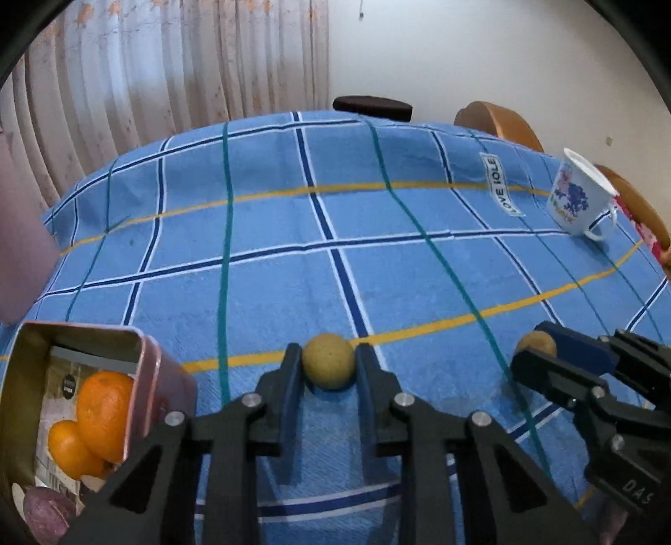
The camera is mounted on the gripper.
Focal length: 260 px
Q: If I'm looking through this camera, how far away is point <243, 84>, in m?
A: 1.010 m
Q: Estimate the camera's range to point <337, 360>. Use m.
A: 0.109 m
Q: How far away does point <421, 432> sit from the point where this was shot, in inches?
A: 2.4 in
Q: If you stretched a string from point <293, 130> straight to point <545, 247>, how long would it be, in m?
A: 0.292 m
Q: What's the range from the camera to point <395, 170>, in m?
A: 0.241 m
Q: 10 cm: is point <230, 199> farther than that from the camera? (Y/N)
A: Y
